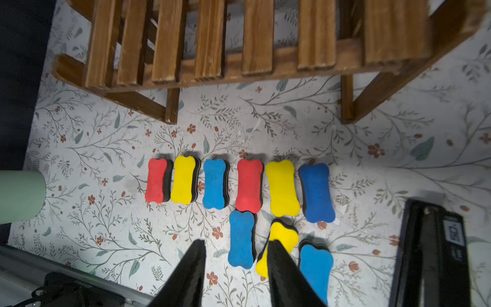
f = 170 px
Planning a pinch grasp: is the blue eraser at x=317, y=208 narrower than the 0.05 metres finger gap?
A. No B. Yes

B

